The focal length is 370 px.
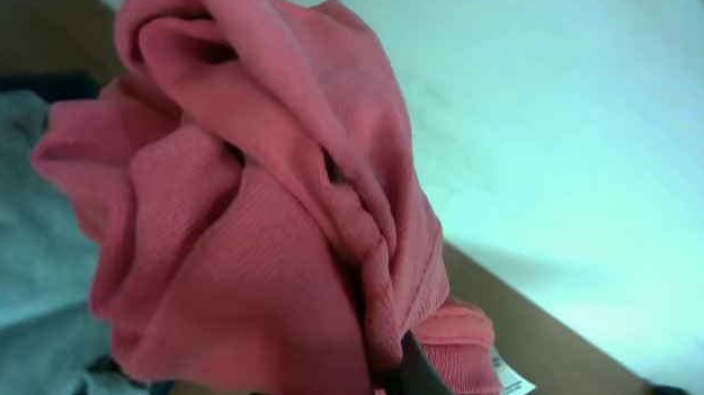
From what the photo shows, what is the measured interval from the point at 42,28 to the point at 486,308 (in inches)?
25.55

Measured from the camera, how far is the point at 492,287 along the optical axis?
587 millimetres

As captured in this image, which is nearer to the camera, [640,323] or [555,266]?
[555,266]

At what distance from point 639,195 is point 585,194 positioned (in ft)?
0.196

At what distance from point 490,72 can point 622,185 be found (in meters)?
0.225

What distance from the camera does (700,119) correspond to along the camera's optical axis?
0.372 m

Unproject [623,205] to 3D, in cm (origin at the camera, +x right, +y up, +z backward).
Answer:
(34.8, -1.0, -46.1)

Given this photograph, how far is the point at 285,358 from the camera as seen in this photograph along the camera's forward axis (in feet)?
0.227

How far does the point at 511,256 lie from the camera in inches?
22.55

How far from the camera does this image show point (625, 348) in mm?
663

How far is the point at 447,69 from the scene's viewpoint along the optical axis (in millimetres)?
402

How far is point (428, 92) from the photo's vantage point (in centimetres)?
42.6

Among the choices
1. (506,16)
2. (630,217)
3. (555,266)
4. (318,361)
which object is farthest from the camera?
(555,266)

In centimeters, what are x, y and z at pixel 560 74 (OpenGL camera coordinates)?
(21.7, 12.8, -37.6)

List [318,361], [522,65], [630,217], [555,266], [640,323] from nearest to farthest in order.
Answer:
[318,361]
[522,65]
[630,217]
[555,266]
[640,323]

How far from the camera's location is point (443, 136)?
46.1cm

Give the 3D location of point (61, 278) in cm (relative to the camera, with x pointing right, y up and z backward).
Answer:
(-16.3, -4.5, -20.4)

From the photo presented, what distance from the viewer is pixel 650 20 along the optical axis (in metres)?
0.327

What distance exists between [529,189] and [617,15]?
8.59 inches

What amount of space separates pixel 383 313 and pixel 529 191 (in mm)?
469

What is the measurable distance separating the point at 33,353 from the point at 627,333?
0.805 m

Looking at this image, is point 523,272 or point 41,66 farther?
point 523,272

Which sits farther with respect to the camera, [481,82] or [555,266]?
[555,266]
